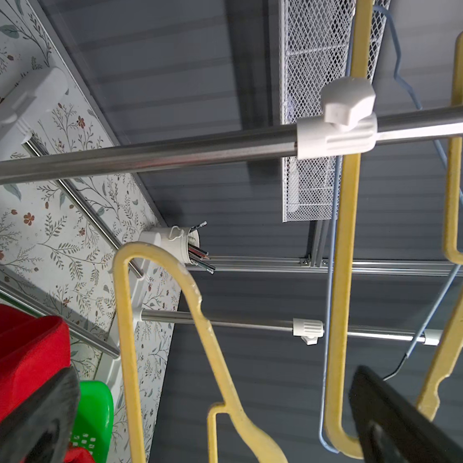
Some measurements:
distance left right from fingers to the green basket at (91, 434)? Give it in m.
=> 0.171 m to the left
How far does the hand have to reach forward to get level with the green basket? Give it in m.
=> 0.159 m
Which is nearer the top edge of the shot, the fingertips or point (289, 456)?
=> the fingertips
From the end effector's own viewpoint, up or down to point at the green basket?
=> down
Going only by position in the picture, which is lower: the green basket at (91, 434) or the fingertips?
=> the green basket at (91, 434)
